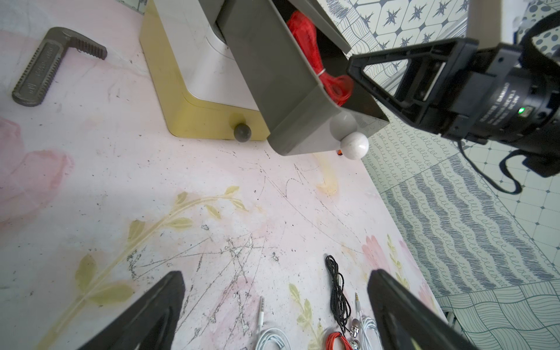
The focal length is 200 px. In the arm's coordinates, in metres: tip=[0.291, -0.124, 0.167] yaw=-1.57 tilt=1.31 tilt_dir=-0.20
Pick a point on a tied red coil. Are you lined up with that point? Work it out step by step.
Tied red coil: at (308, 37)
Where the gripper would land if lowered vertically: (180, 327)
Error right in the picture ≈ -0.008 m, ignoring height (the point only appears right of the landing spot because of the viewpoint)
Error up in the picture ≈ 0.178 m
Picture right, in the arm's axes = (cos(yaw), sin(yaw)) = (cos(-1.57), sin(-1.57)) = (0.001, -1.000)
Picture up, in the arm's axes = (-sin(yaw), cos(yaw)) = (1.000, 0.001)
Move = error right * picture right + error up * picture up = -0.008 * (0.001, -1.000) + 0.178 * (1.000, 0.001) = (0.178, 0.008) m
Goal = tip + move = (0.291, -0.124) + (0.178, 0.008) = (0.469, -0.116) m
Length of the move = sqrt(0.178^2 + 0.008^2) = 0.178 m
Lined up (within 0.02 m)? 0.178 >= 0.02, so no
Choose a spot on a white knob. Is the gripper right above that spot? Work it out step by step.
White knob: at (354, 143)
Where the gripper would land if lowered vertically: (180, 327)
Error right in the picture ≈ 0.079 m
Error up in the picture ≈ 0.128 m
Picture right, in the arm's axes = (cos(yaw), sin(yaw)) = (cos(-1.57), sin(-1.57)) = (0.001, -1.000)
Picture up, in the arm's axes = (-sin(yaw), cos(yaw)) = (1.000, 0.001)
Move = error right * picture right + error up * picture up = 0.079 * (0.001, -1.000) + 0.128 * (1.000, 0.001) = (0.128, -0.079) m
Goal = tip + move = (0.291, -0.124) + (0.128, -0.079) = (0.419, -0.203) m
Length of the move = sqrt(0.128^2 + (-0.079)^2) = 0.150 m
Lined up (within 0.02 m)? 0.150 >= 0.02, so no
